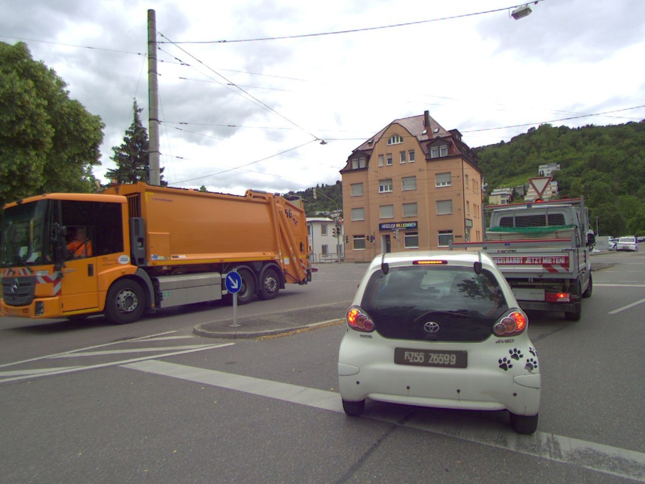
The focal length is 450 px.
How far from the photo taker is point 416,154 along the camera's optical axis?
5549 cm

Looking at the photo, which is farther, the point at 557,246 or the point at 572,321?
the point at 557,246

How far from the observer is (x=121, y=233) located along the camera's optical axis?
10.1 m

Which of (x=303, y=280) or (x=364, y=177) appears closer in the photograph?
(x=303, y=280)

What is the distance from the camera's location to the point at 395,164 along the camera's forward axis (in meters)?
56.7

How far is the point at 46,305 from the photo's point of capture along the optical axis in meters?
8.90

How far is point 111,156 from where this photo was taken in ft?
102

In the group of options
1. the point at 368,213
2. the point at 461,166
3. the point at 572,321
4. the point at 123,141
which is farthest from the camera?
the point at 368,213

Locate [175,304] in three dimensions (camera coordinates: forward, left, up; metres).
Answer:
(12.87, 4.35, -1.78)

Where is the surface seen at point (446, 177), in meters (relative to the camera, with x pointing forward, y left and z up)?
(54.49, -14.64, 7.42)

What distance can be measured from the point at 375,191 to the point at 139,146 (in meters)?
33.6

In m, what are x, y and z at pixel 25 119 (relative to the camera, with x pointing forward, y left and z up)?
(13.77, 9.61, 3.82)

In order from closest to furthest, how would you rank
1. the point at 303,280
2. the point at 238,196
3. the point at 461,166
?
the point at 238,196
the point at 303,280
the point at 461,166

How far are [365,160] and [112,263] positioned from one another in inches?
2031

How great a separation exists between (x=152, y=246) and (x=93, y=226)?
1408 mm

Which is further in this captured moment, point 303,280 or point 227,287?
point 303,280

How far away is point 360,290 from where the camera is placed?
404 cm

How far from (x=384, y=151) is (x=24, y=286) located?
5174cm

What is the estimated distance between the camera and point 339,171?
6052cm

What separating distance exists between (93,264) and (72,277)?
491 millimetres

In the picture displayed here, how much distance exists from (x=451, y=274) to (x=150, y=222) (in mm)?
8577

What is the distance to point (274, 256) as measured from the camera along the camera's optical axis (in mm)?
15057

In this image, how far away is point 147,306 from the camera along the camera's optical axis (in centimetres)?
1040
